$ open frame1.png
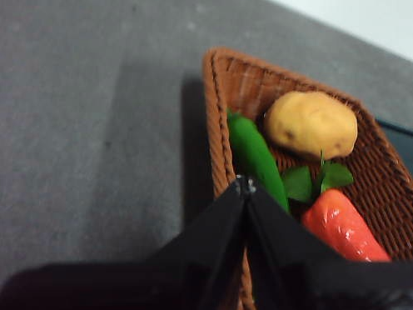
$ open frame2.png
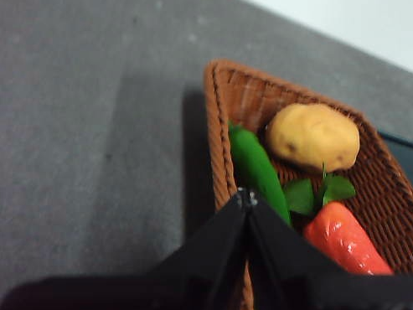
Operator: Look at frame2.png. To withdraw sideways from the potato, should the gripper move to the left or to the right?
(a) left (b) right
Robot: (a) left
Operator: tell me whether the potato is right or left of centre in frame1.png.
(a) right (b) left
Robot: (a) right
